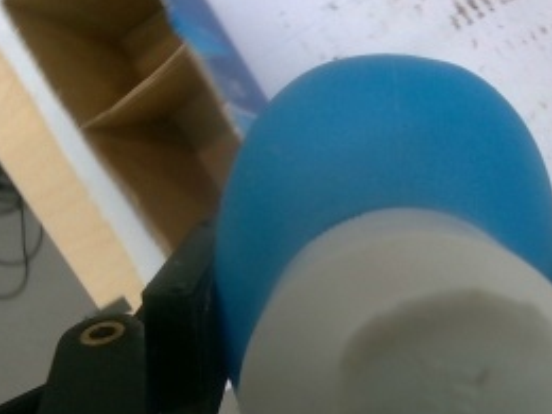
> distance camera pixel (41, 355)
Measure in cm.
140.7 centimeters
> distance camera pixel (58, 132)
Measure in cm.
52.9 centimeters
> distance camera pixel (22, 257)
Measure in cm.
134.4 centimeters
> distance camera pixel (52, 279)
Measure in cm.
134.1 centimeters
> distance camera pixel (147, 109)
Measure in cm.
38.1 centimeters
